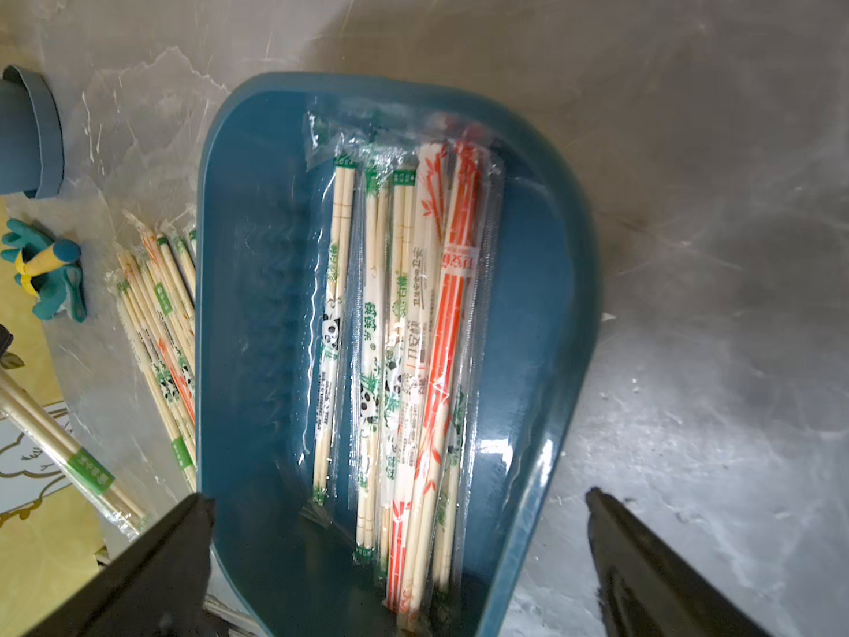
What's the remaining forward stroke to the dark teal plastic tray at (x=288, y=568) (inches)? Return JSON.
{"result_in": 2.6}
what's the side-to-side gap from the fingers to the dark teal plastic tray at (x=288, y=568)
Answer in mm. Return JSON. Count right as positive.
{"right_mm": -54}
